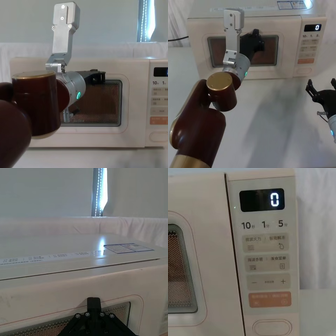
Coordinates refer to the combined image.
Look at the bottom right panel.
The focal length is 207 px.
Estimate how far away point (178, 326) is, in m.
0.308
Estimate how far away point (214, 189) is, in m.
0.239
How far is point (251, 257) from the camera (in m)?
0.267
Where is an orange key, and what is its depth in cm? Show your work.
Position in the image: (269, 300)
Endpoints: (249, 300), (291, 298)
Apparent size = √((291 - 249)² + (300 - 298)²) = 42 px
Real size ≈ 5.8 cm
Depth = focal length · real size / apparent size = 207 · 5.8 / 42 = 28.6 cm
